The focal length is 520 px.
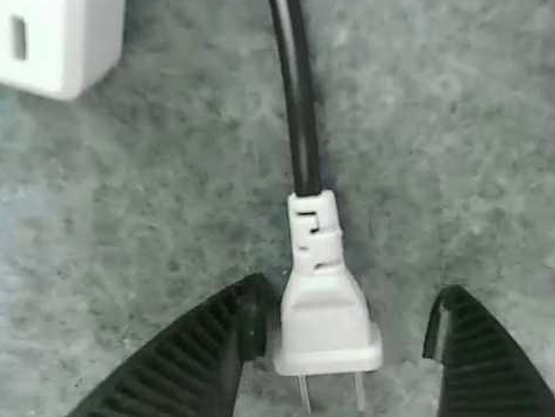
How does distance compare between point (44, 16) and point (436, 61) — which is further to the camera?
point (436, 61)

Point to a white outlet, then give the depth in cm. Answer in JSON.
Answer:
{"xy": [34, 1], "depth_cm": 7.8}

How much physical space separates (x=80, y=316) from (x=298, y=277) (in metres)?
0.06

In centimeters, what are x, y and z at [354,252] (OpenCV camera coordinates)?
(1.7, 1.0, 11.6)

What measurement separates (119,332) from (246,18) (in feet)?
0.26

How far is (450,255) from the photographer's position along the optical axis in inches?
4.48

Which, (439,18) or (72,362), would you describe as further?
(72,362)

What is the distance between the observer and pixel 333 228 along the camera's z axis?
0.339 feet

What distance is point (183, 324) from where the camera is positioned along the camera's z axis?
110 mm

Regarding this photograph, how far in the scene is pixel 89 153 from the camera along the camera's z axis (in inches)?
4.43

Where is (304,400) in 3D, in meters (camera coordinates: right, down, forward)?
(0.007, 0.048, 0.132)

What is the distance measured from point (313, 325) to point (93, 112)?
6.2 centimetres

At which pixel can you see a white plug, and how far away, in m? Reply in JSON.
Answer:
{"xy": [324, 326], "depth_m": 0.110}

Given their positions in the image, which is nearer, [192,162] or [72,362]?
[192,162]

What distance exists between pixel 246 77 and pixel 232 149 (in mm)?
15

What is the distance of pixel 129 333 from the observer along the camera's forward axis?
0.13m

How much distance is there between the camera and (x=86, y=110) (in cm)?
10.9

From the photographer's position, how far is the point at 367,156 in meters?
0.11

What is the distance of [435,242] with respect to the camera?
4.45 inches

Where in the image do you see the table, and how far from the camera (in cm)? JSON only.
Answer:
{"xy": [533, 104], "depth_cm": 10.0}
